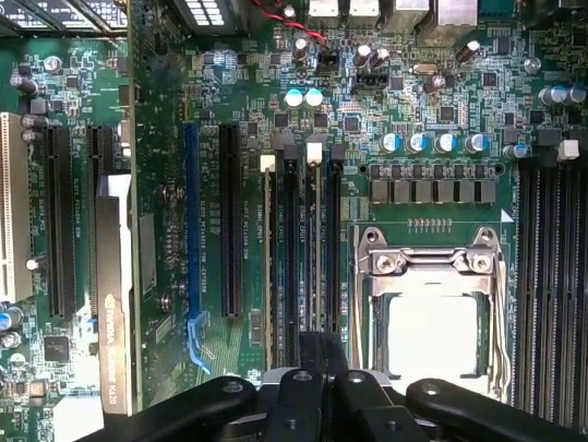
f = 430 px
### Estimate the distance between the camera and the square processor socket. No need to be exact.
206 mm

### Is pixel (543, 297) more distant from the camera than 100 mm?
yes

